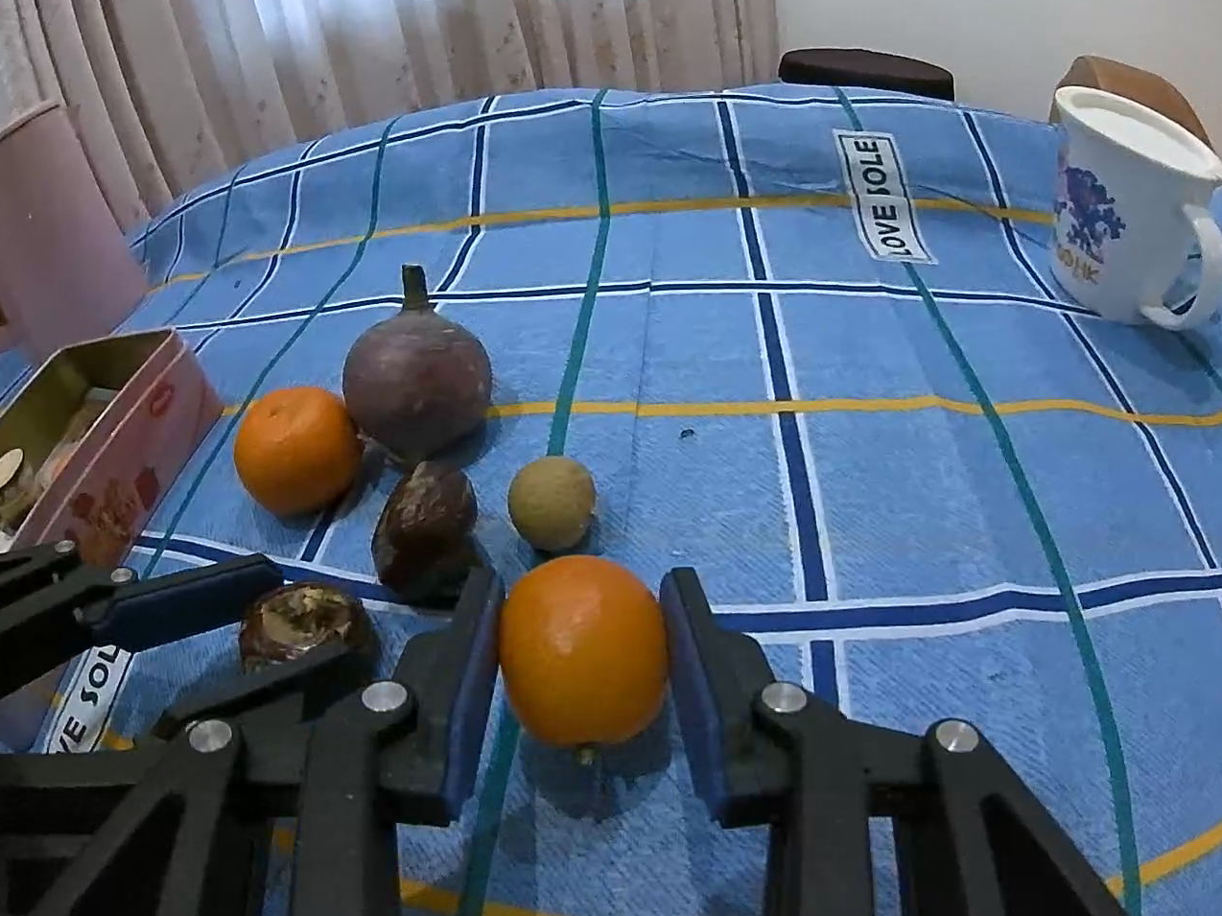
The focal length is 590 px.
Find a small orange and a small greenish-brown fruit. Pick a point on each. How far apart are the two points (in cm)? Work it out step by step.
Small orange: at (295, 440), depth: about 17.5 cm
Small greenish-brown fruit: at (552, 497), depth: about 15.6 cm
Offset across the image: about 8.5 cm
Depth offset = 17.5 - 15.6 = 1.9 cm
Straight-line distance = sqrt(offset across the image^2 + depth offset^2) = sqrt(8.5^2 + 1.9^2) = 8.7 cm
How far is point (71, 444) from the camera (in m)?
0.258
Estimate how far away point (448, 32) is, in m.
1.101
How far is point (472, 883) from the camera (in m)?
0.099
